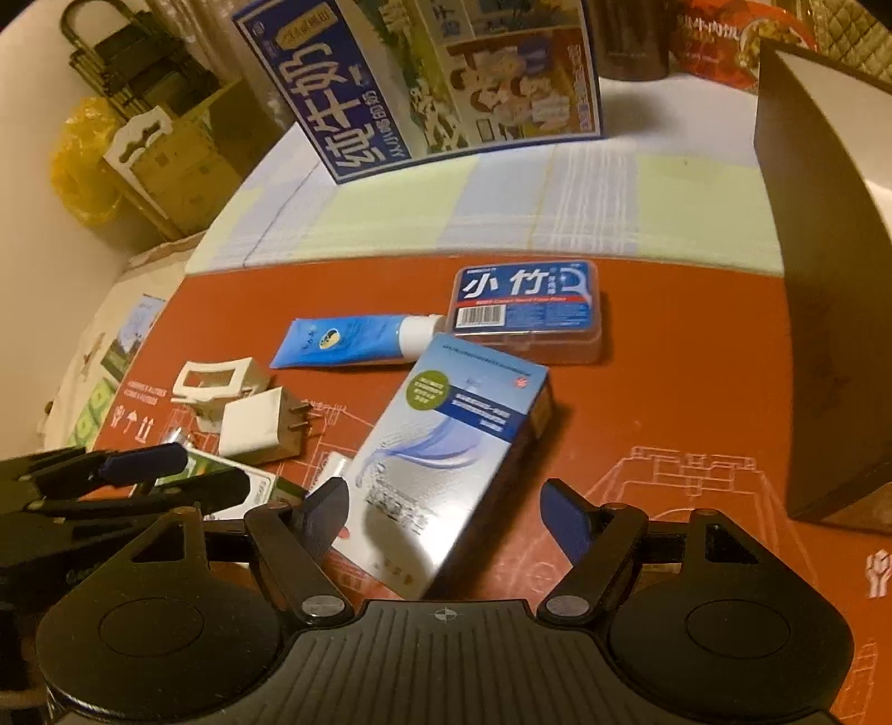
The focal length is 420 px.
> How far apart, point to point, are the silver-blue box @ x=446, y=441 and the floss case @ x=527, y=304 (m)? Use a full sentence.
The straight-line distance between the silver-blue box @ x=446, y=441 and the floss case @ x=527, y=304 is 0.086m.
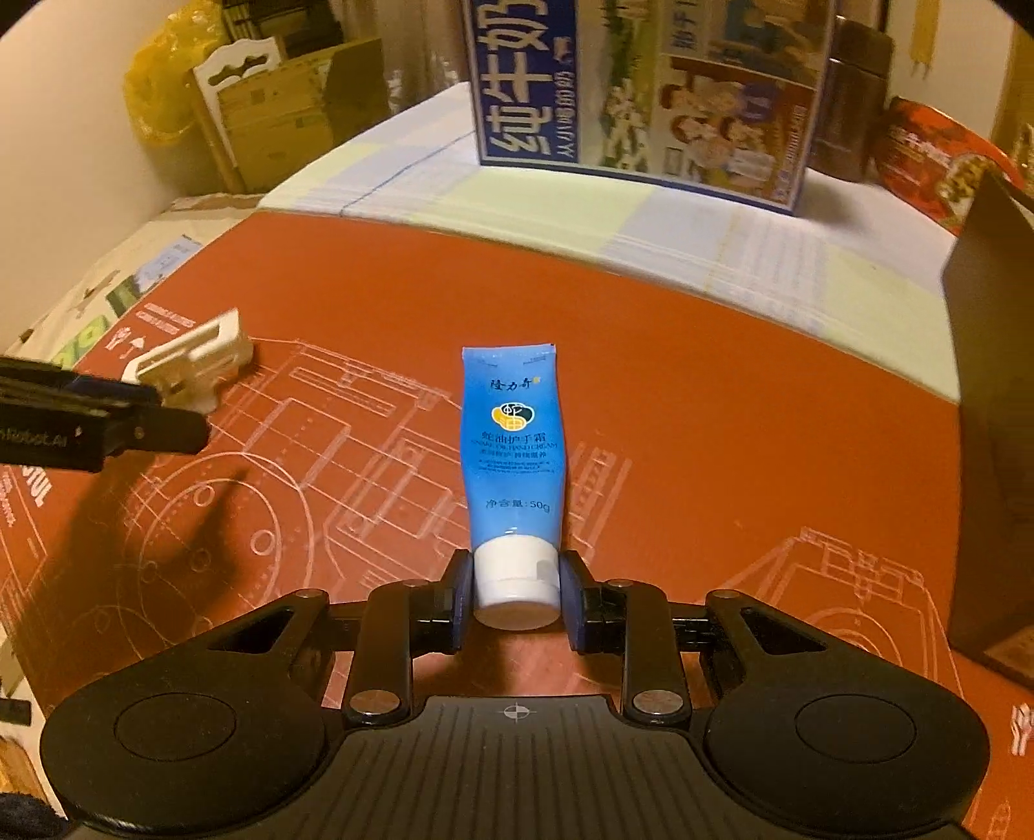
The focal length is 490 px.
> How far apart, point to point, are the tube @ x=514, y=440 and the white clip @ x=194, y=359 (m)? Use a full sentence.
The straight-line distance between the tube @ x=514, y=440 and the white clip @ x=194, y=359 is 0.181m.
